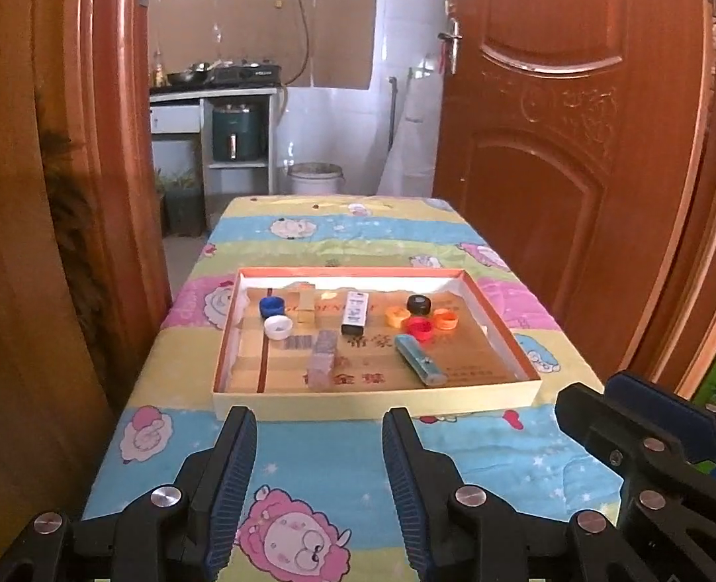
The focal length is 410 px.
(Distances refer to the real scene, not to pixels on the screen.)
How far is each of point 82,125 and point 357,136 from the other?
217.1cm

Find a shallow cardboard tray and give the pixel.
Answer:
(374, 404)

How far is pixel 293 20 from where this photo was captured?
190.3cm

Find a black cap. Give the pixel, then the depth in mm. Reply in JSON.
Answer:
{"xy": [419, 304], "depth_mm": 493}

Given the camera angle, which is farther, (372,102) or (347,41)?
(372,102)

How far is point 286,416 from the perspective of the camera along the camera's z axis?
1.070 feet

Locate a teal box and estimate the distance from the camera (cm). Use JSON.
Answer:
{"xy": [419, 359], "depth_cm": 38.7}

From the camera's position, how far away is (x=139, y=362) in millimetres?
401

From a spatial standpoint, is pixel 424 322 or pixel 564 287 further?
pixel 564 287

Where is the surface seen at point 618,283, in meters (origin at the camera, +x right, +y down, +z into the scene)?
(0.523, -0.022, 0.697)

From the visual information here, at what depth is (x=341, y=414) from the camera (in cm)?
33.4

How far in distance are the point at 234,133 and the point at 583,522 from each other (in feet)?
6.73

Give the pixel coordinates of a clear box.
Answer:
(321,362)

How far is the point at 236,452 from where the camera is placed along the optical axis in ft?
0.31

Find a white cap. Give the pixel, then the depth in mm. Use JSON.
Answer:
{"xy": [277, 327], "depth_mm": 441}

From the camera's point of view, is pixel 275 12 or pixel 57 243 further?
pixel 275 12

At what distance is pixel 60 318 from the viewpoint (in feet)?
0.82

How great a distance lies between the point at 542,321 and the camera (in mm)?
509

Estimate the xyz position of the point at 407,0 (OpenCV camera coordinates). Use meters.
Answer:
(0.325, -1.685, 1.926)

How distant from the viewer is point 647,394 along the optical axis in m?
0.12

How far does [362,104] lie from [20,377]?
2.33 meters

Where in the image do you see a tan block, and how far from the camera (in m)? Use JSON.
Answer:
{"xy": [308, 302], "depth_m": 0.463}

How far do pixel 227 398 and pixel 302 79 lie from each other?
86.80 inches
